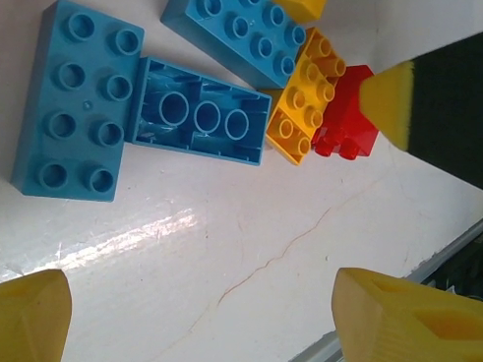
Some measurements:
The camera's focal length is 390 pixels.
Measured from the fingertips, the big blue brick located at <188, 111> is 7.3 centimeters away.
